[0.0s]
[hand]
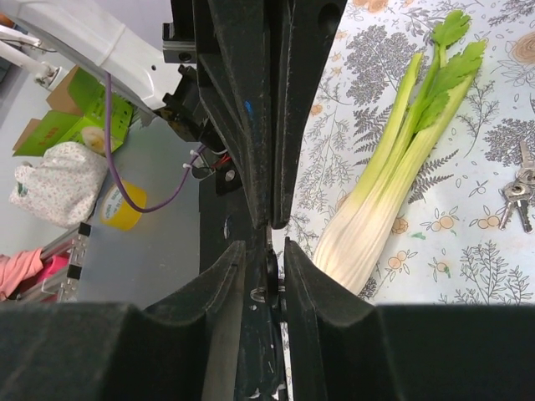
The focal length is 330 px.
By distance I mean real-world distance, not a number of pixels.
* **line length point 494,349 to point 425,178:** 33.4 cm
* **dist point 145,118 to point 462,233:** 77.6 cm
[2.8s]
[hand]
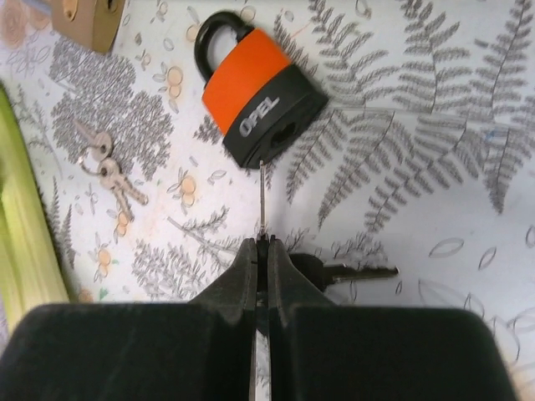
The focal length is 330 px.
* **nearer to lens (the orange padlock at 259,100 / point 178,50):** the orange padlock at 259,100
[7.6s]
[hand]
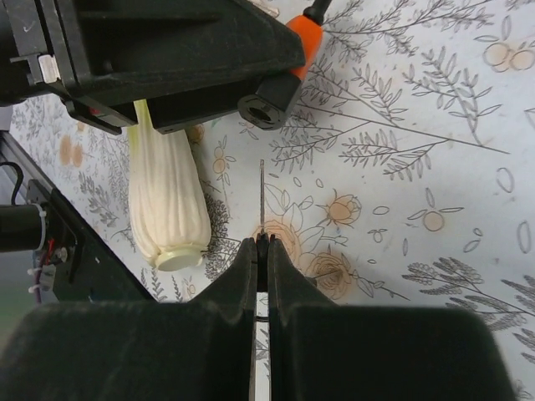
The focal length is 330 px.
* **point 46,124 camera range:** 47.2 cm
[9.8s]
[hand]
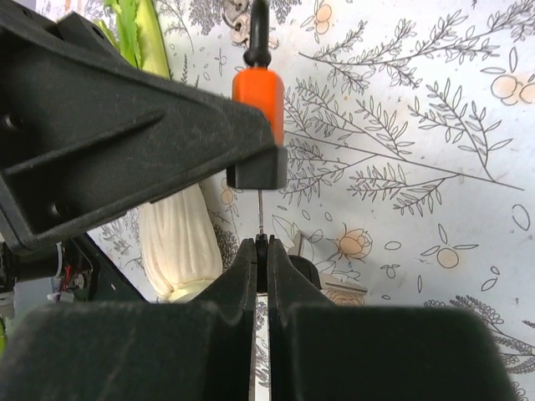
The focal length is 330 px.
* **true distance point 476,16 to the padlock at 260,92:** 10.7 cm
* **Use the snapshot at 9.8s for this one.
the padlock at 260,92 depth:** 11.1 cm
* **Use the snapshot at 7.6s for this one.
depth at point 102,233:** 35.9 cm
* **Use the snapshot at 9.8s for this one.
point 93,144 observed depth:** 10.2 cm
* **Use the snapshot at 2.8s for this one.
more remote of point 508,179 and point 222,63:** point 222,63
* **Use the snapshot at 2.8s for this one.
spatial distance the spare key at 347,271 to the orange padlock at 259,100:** 8.0 cm
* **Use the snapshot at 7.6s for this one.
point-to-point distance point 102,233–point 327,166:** 27.9 cm
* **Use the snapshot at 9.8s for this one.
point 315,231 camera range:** 19.6 cm
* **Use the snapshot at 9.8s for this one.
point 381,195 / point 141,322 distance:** 15.5 cm
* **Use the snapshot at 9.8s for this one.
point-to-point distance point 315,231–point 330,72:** 9.2 cm
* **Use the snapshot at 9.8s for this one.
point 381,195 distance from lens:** 17.0 cm
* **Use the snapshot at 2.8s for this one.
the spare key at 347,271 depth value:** 14.1 cm
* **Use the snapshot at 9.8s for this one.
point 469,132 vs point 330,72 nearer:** point 469,132
